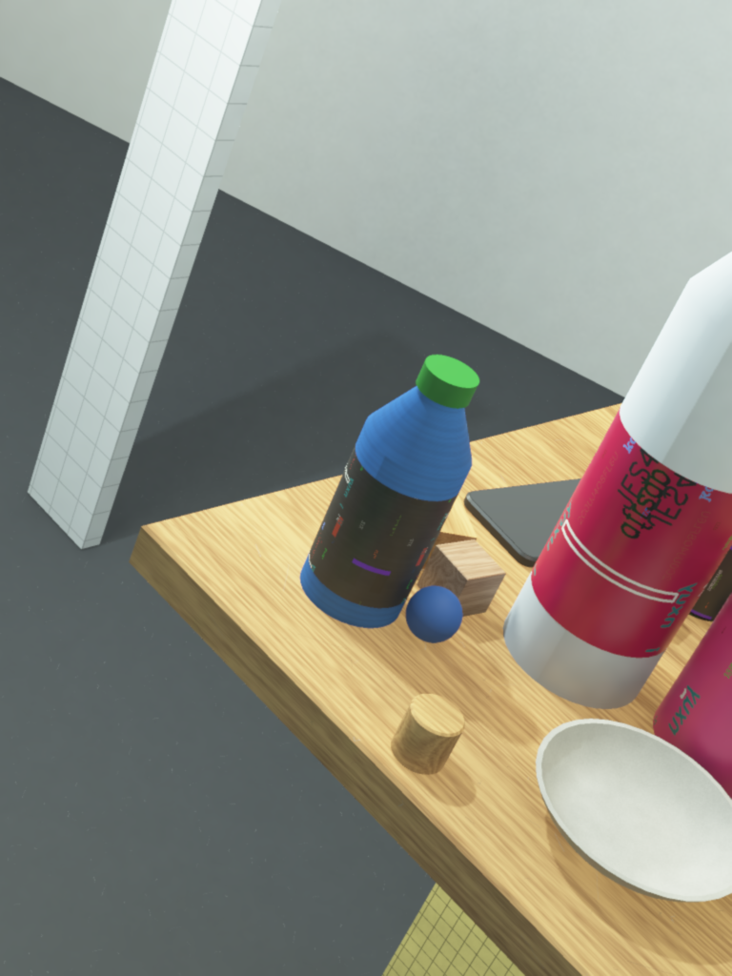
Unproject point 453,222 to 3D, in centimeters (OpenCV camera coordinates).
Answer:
(21.4, -65.1, 351.9)

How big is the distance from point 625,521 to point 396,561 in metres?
0.122

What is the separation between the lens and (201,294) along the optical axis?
317.5 cm

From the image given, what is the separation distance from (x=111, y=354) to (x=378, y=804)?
153.6 centimetres

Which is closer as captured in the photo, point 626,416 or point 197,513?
point 626,416

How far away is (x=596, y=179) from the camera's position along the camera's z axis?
11.021 ft

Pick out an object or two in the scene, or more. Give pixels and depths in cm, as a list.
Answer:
- ball (434, 614): 78.2 cm
- bowl (638, 809): 74.4 cm

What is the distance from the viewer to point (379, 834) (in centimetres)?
202.5

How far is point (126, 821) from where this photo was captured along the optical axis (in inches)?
73.91

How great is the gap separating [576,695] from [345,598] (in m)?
0.142

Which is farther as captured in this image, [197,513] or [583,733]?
[197,513]

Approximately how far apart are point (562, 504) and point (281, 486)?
1.717 m

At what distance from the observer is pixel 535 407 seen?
3.324 meters

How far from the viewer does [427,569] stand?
2.742 ft

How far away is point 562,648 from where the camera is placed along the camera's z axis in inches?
31.24

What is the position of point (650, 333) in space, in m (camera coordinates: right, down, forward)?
(0.687, -0.374, 3.466)

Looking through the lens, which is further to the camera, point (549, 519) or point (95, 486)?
point (95, 486)

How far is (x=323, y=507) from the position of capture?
876 mm
